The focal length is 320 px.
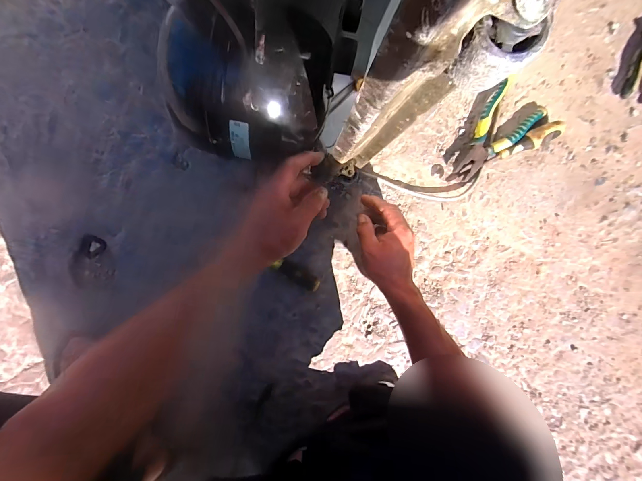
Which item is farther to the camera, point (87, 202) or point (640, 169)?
point (640, 169)

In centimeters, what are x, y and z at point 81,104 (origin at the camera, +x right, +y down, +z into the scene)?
(-39.2, -22.3, 51.5)

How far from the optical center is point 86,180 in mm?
527

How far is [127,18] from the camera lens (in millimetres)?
510

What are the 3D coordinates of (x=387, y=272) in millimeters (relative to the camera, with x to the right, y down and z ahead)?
(93, 45, 441)

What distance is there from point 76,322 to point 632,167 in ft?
3.388

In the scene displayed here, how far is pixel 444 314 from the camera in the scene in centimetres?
57.0

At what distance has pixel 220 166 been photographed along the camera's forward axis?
1.723 feet

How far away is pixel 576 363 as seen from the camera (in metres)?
0.606

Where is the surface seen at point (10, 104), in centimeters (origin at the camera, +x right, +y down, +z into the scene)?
(-50.6, -22.1, 51.3)

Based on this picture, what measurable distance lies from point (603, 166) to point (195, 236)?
2.458ft

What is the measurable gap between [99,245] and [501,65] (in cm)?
62.7

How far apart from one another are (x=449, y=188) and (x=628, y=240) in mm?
374

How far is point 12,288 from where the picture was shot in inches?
20.80

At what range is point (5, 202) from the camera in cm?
52.0

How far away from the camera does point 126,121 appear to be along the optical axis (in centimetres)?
52.2

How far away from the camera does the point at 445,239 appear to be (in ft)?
1.860

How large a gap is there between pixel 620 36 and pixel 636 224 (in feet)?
1.142

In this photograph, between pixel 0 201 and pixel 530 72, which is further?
pixel 530 72

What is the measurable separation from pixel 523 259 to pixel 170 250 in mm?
626
